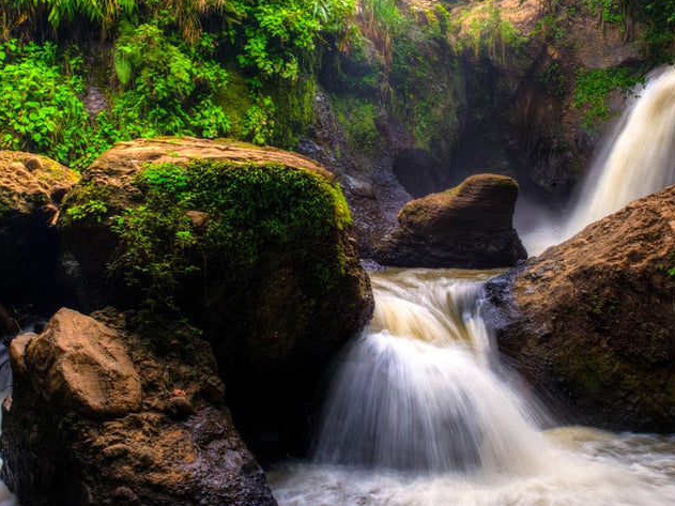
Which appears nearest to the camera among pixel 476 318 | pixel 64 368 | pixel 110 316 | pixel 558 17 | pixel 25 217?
pixel 64 368

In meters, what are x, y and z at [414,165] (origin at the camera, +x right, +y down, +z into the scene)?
(1.51, -1.69, 11.41)

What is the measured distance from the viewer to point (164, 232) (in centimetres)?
374

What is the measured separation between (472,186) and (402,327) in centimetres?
342

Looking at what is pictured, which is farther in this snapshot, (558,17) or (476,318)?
(558,17)

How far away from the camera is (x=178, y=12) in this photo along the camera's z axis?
748cm

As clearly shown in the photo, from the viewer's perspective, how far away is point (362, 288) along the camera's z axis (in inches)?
180

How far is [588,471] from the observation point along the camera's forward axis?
376 centimetres

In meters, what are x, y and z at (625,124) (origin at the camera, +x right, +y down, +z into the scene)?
(5.29, -2.36, 10.41)

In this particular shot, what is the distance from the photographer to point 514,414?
454cm

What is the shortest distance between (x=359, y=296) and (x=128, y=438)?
197 cm

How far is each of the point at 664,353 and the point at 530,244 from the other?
6986 millimetres

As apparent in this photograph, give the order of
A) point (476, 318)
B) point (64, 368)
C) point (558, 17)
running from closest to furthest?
point (64, 368)
point (476, 318)
point (558, 17)

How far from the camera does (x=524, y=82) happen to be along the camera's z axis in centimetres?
1250

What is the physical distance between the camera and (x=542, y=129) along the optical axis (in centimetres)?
1239

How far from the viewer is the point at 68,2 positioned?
23.4 ft

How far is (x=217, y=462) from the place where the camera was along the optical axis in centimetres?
312

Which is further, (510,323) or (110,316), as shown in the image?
(510,323)

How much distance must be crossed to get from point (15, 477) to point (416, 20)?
1081cm

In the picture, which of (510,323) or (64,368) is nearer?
(64,368)

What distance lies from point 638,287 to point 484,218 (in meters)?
3.84

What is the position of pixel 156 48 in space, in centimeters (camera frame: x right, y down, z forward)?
(-204, -234, 725)

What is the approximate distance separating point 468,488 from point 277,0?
6.78m
